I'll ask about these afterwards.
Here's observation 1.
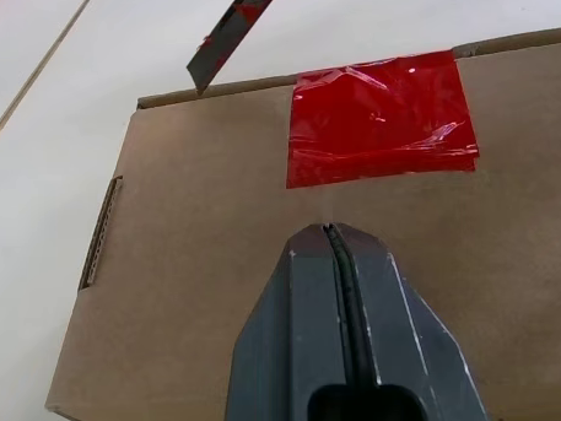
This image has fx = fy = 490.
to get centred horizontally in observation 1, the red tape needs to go left.
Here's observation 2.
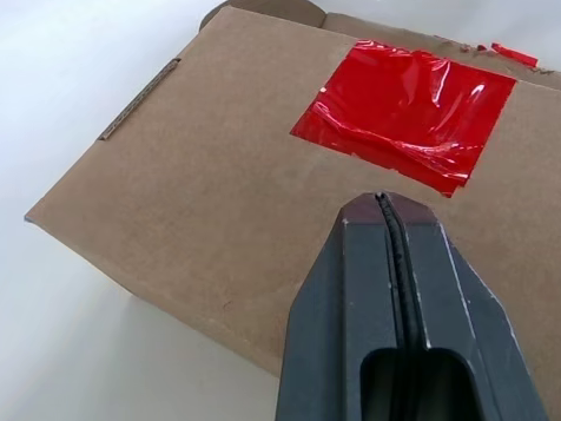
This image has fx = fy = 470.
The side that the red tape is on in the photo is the right.
